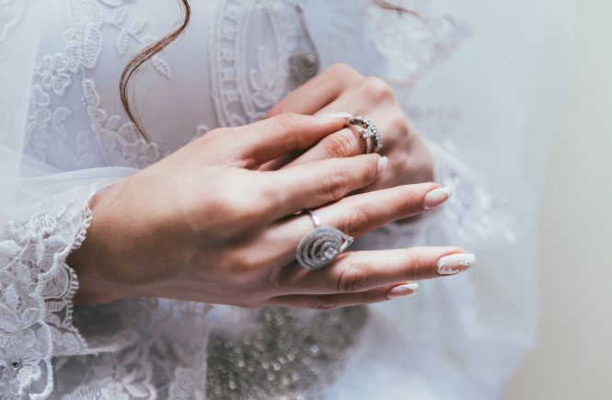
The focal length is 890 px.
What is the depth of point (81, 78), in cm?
41.0
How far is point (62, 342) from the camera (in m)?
0.391
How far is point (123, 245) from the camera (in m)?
0.377
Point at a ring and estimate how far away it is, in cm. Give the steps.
Location: (321, 245)
Edges: (297, 261), (341, 232)
Size in pixels = sqrt((341 - 297)^2 + (261 - 232)^2) = 53 px
Real size ≈ 2.2 cm
Depth = focal length * real size / size in pixels = 890 * 2.2 / 53 = 36.9 cm
